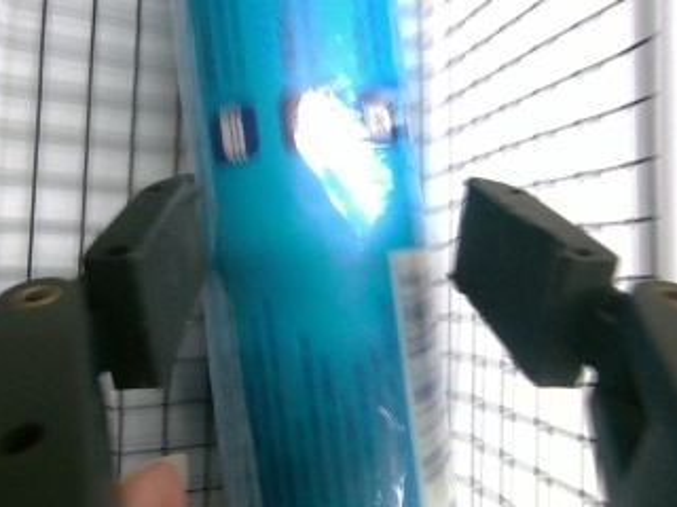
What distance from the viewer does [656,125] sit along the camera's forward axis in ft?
0.738

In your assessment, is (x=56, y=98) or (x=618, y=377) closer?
(x=618, y=377)

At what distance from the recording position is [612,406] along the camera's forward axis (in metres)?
0.077

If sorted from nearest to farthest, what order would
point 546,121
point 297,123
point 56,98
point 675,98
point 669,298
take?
point 669,298
point 297,123
point 56,98
point 546,121
point 675,98

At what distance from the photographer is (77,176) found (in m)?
0.123

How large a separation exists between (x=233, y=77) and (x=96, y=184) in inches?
2.41

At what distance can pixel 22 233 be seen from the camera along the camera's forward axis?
11.6 centimetres

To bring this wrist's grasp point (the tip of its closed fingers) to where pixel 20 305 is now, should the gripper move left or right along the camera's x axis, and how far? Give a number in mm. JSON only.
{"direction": "left", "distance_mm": 44}

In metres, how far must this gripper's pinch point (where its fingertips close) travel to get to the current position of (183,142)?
0.059

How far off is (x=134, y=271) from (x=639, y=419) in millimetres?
81

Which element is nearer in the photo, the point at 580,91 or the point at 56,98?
the point at 56,98

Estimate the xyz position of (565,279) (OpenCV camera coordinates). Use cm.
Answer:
(3.8, 0.4, 8.0)

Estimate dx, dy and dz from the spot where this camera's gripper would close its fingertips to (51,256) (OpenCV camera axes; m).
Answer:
(-0.075, 0.005, 0.012)

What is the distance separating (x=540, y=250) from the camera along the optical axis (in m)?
0.085

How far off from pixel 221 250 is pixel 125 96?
2.72 inches

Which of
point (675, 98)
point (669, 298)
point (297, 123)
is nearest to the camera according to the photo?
point (669, 298)

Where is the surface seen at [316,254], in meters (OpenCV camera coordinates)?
(-0.005, 0.000, 0.097)

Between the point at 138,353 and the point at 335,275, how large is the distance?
1.64 inches

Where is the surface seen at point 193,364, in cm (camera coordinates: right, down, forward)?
(-4.4, 3.4, 13.6)

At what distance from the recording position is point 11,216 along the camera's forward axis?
4.55 inches

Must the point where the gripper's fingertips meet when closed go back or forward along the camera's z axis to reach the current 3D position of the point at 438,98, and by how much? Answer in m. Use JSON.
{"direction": "forward", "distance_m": 0.066}

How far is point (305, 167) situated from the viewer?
0.323ft

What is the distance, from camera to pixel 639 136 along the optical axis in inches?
8.64

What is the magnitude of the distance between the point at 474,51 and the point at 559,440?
0.158m

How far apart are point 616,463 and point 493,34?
0.164 meters

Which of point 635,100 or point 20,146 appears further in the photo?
point 635,100

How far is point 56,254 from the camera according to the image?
12.0 centimetres
